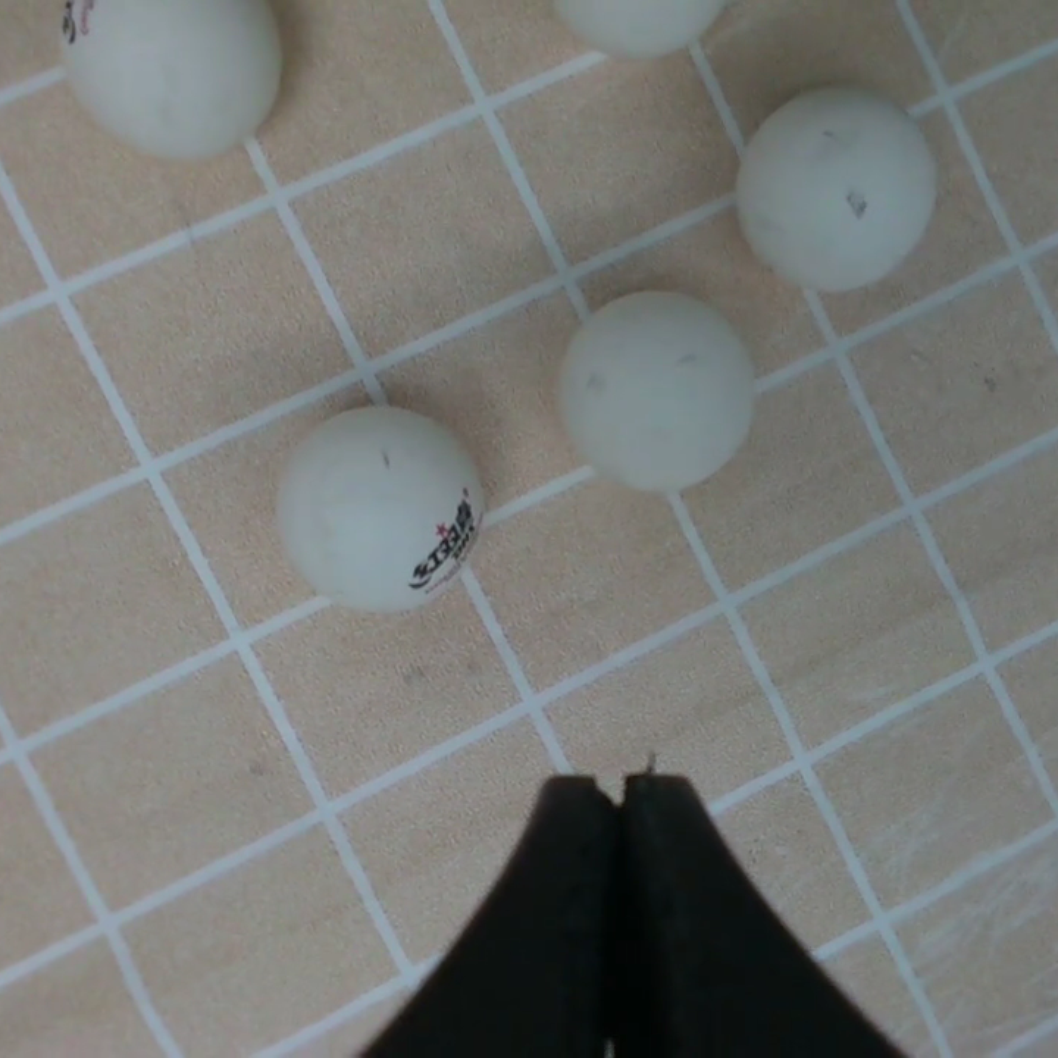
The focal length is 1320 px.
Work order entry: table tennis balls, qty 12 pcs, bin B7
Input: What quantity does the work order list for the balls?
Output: 12 pcs
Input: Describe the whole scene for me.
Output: Several white balls, some with printed markings and small scuffs, sit on a light wood-look surface marked with a white grid. Two of them are cut off by the top edge of the frame. Dark gripper fingers reach in from the bottom edge.
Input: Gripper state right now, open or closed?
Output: The gripper looks closed, with its two fingers nearly touching.
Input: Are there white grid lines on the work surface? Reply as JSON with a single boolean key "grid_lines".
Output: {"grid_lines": true}
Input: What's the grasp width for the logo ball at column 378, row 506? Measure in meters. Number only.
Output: 0.037
